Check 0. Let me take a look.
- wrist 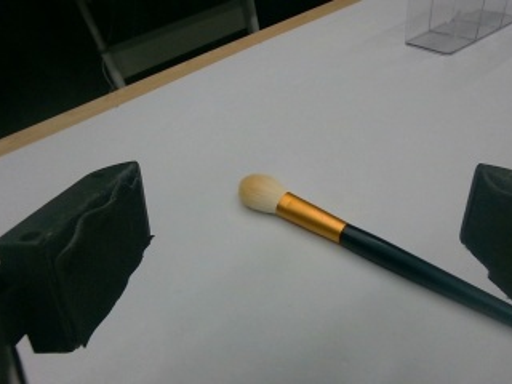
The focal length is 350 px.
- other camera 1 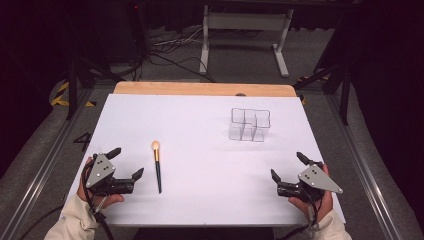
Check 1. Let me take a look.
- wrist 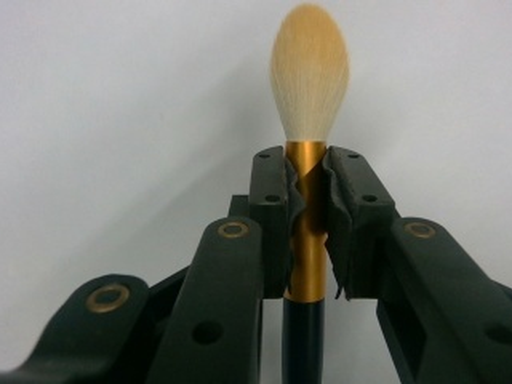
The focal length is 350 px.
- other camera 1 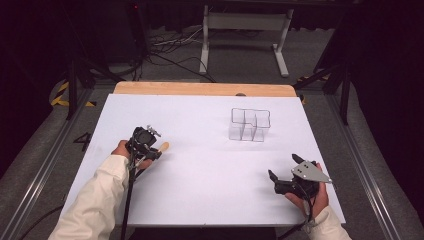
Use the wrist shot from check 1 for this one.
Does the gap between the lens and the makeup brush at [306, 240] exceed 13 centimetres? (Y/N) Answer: N
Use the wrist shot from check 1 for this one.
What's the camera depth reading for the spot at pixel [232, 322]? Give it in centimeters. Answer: ~5.4 centimetres
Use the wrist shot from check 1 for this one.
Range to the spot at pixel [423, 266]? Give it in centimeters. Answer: ~6.3 centimetres
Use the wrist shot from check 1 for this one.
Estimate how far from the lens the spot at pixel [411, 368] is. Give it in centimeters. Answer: ~6.5 centimetres
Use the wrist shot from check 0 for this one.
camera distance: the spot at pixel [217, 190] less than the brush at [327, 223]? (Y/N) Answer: N
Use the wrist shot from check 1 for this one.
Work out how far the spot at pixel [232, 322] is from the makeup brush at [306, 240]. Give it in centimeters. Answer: ~4.9 centimetres
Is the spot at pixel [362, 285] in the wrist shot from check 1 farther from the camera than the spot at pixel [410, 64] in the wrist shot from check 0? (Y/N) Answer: N
